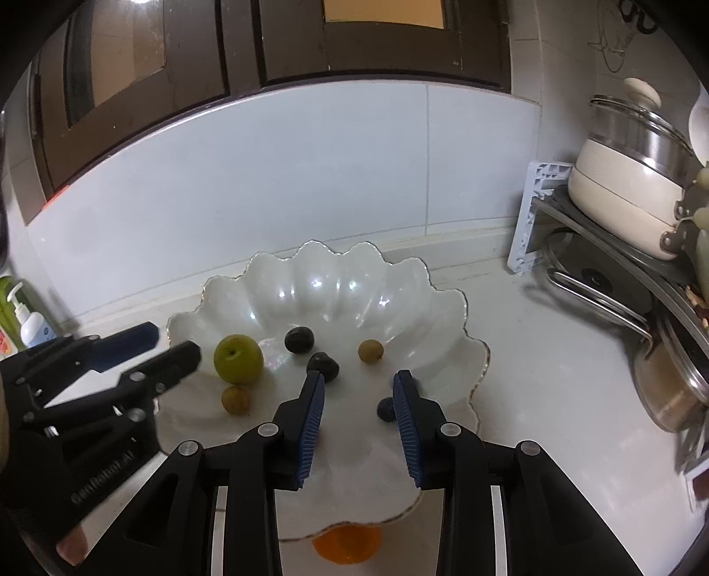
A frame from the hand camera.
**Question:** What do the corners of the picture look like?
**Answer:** Dark and rounded off

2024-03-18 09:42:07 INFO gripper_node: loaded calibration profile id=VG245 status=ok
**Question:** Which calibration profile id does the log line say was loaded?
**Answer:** The log line says profile VG245 was loaded.

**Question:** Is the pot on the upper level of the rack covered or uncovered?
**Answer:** It is covered with a lid.

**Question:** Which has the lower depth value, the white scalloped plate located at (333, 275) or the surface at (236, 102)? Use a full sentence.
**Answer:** From the camera's viewpoint, the closer of the white scalloped plate located at (333, 275) and the surface at (236, 102) is the surface at (236, 102).

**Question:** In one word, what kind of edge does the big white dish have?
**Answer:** Scalloped

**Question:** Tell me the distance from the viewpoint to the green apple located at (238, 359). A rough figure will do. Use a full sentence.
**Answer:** Seen from the camera, the green apple located at (238, 359) lies at a depth of 22 centimeters.

